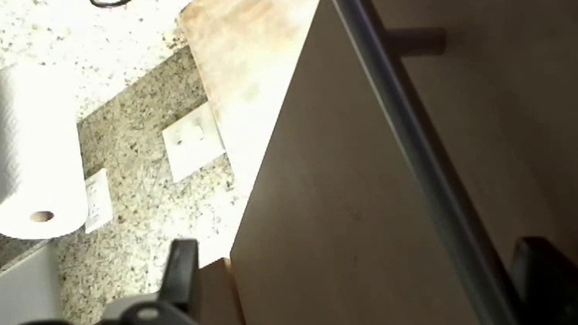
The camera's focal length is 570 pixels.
From where this photo was taken, how far away is the paper towel roll at pixel (35, 150), in metres? Answer in JSON.
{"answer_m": 0.953}
how far away is pixel (567, 324) from the camera in this shot
(Unit: metres) Answer in JSON.
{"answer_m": 0.133}
Between pixel (5, 29) and the paper towel roll at pixel (35, 150), how far is it, in metres? Answer in JSON.
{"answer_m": 0.208}
What's the z-distance of pixel (170, 123) from the camera, in metres? Answer in JSON.
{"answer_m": 1.072}
Say the depth of pixel (5, 29). (Unit: metres) Answer in JSON.
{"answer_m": 0.950}
Tell me the distance between the camera and pixel (18, 147). (Unit: metres) Answer in JSON.
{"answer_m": 0.950}
need distance pixel (18, 147) to pixel (170, 123)
(Unit: metres) Answer in JSON.
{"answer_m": 0.273}
